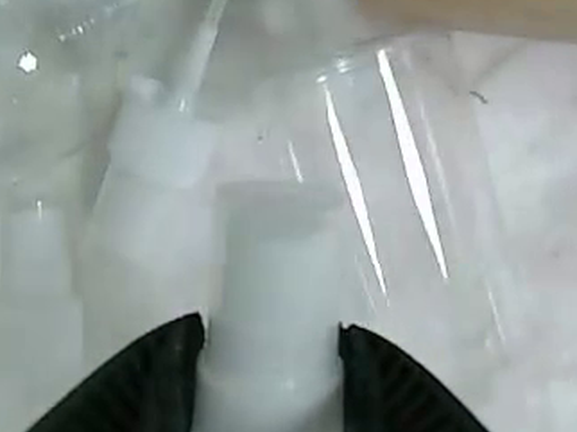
the surface at column 366, row 194 further than 10 in from cam
A. No
B. Yes
A. No
the surface at column 456, row 407 further than 6 in from cam
A. No
B. Yes
A. No
the surface at column 246, row 8 further than 4 in from cam
A. No
B. Yes
B. Yes
the surface at column 27, row 420 further than 18 in from cam
A. Yes
B. No
B. No
the surface at column 475, row 180 further than 5.5 in from cam
A. Yes
B. No
A. Yes
the surface at column 515, row 429 further than 3.3 in from cam
A. Yes
B. No
A. Yes
Estimate depth: the surface at column 382, row 275.
A. 3.6 in
B. 7.5 in
C. 15.3 in
B. 7.5 in
how far is it the surface at column 366, row 194 to the surface at column 246, row 8
A. 2.0 in
B. 4.2 in
A. 2.0 in
